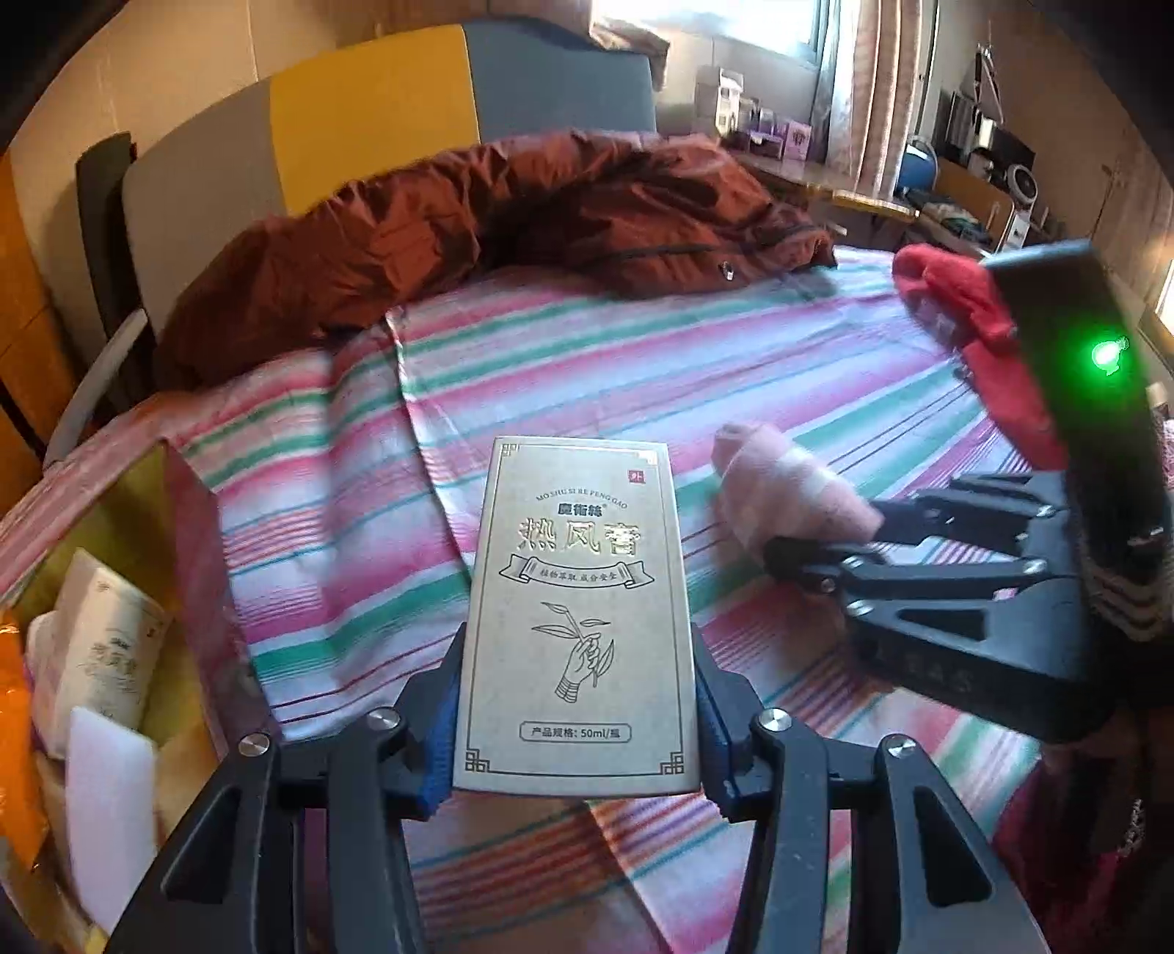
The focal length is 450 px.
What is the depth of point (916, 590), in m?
0.101
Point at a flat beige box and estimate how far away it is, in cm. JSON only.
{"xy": [580, 617], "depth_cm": 10.0}
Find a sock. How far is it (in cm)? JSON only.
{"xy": [793, 492], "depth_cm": 15.7}
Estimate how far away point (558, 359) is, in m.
0.267
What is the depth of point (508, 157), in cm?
27.5
